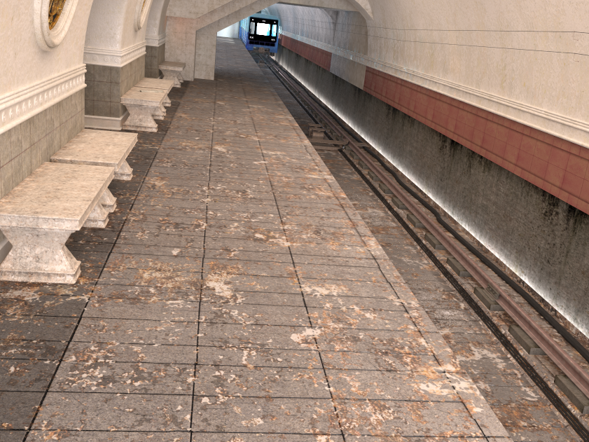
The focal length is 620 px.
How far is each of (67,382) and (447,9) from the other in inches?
372

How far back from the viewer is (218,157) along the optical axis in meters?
8.82

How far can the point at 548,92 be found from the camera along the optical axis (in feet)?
25.3

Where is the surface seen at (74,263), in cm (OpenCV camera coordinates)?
(-160, 31, 453)

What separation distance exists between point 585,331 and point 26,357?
5.80m

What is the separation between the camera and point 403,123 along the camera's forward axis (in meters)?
14.0

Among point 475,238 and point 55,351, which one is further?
point 475,238

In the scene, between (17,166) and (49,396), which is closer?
(49,396)

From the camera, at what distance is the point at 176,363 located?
11.8ft

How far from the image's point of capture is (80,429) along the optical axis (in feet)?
9.69

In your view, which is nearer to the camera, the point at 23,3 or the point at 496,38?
the point at 23,3

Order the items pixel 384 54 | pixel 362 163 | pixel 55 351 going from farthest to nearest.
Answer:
pixel 384 54 → pixel 362 163 → pixel 55 351

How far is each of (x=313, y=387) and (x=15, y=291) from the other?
219 cm

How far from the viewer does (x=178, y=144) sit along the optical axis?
9.34m

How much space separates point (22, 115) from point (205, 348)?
2.50 m

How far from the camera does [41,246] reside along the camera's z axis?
4.39m

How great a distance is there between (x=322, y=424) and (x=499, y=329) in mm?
4288

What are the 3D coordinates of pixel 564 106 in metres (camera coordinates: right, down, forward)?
(3.20, -1.36, 7.35)

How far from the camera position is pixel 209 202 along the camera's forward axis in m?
6.70

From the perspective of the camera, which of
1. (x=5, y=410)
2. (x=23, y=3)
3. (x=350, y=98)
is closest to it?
(x=5, y=410)

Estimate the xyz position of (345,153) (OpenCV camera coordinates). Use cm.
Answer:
(128, -168, 1551)

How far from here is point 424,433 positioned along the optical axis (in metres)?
3.21

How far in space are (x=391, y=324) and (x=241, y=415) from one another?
1.54m
